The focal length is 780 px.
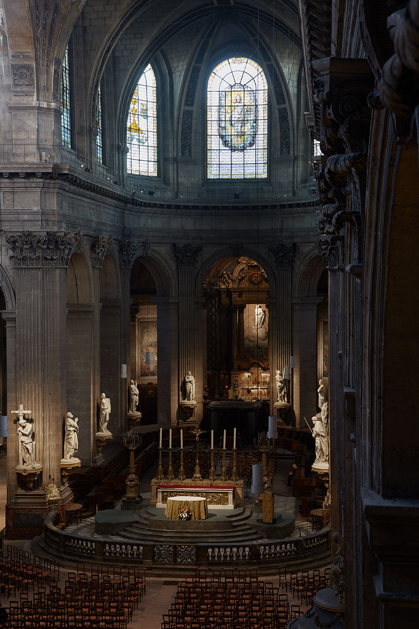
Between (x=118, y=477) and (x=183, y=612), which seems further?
(x=118, y=477)

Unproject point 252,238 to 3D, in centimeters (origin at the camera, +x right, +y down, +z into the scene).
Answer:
(185, -326, 3347)

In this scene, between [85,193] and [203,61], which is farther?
[203,61]

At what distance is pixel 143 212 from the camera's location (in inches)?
1262

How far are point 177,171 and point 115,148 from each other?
4.55 meters

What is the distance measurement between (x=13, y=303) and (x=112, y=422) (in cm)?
936

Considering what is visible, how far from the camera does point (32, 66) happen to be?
869 inches

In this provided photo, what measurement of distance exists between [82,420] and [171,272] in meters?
9.29

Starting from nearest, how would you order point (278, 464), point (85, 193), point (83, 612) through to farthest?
point (83, 612) < point (85, 193) < point (278, 464)

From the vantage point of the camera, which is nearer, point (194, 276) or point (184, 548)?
point (184, 548)

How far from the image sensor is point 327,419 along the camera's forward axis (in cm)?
2142

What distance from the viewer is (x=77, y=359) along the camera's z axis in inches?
1018

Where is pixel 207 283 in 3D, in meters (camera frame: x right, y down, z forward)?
(-0.10, -1.51, 38.09)

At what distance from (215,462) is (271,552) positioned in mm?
9446

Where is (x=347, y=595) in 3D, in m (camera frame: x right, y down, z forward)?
(1.47, 3.00, 8.34)

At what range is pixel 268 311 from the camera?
112ft

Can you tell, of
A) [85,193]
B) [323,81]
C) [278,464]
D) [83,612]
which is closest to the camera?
[323,81]

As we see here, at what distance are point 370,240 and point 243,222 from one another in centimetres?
2939

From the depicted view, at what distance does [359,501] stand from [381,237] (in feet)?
8.34

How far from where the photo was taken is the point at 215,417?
33.5 m

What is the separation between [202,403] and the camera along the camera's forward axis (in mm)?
33906

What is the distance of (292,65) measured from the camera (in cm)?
3228

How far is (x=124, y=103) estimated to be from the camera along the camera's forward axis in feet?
99.7
